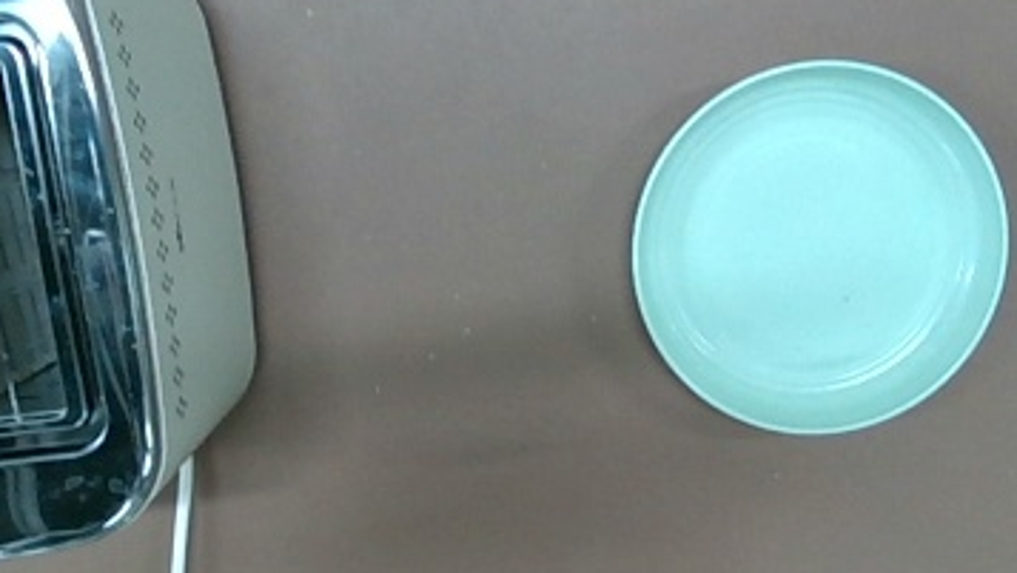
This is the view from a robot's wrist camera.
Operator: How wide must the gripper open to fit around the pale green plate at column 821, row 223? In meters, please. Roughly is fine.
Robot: The pale green plate at column 821, row 223: about 0.20 meters.
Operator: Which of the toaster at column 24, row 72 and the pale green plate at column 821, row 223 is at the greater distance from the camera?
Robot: The pale green plate is farther.
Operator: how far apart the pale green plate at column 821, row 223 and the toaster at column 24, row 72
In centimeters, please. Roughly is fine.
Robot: approx 40 centimeters
